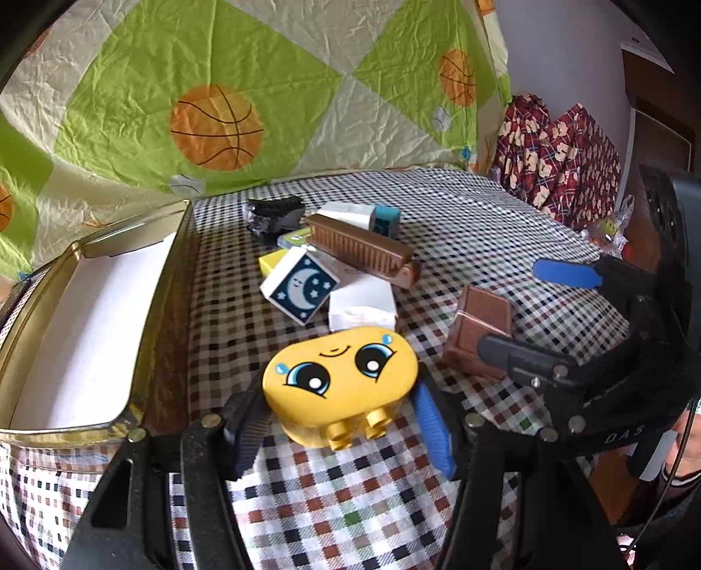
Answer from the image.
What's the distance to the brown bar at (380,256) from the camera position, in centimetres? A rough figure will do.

17 centimetres

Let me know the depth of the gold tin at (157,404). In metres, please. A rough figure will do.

0.09 metres

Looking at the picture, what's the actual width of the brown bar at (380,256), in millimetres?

27 millimetres

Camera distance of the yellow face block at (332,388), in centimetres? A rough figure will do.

9 centimetres

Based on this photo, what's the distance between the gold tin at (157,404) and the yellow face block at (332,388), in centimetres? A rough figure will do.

8 centimetres

